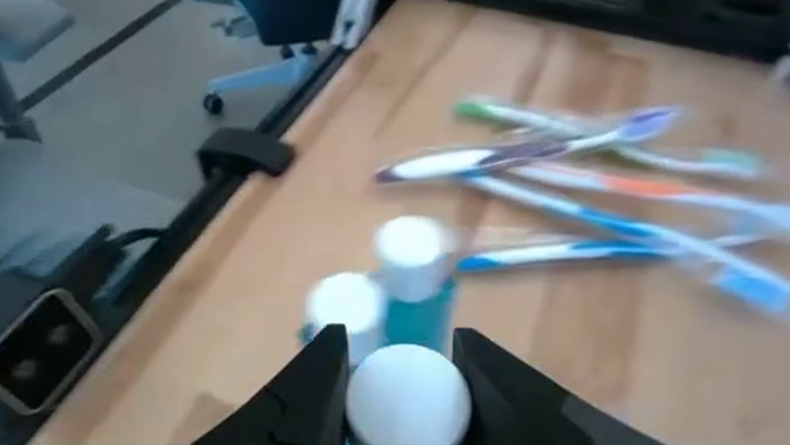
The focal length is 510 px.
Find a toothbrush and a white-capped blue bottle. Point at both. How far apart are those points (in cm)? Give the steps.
Toothbrush: at (465, 161), depth ~ 30.3 cm
White-capped blue bottle: at (412, 242), depth ~ 16.9 cm
Difference in the image plane ~ 7.1 cm
Depth difference = 30.3 - 16.9 = 13.4 cm
Straight-line distance = sqrt(difference in the image plane**2 + depth difference**2) = sqrt(7.1**2 + 13.4**2) = 15.2 cm
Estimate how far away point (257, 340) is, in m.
0.249
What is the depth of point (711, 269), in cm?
26.0
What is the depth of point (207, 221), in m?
0.298
